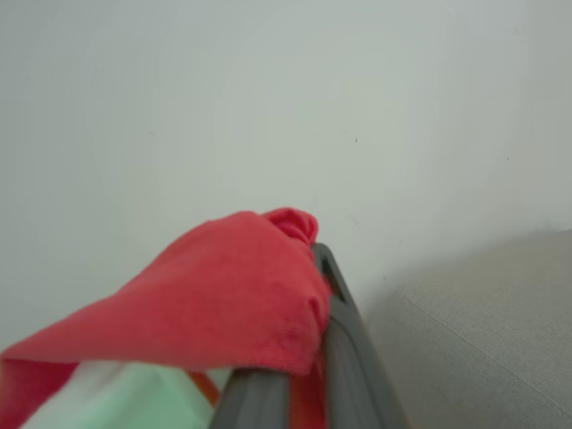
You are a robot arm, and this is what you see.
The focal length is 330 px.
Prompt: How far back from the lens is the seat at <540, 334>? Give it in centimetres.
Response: about 48.6 cm

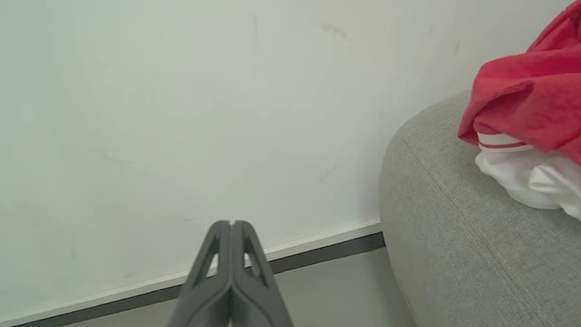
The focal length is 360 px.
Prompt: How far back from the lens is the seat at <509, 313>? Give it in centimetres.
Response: about 24.2 cm

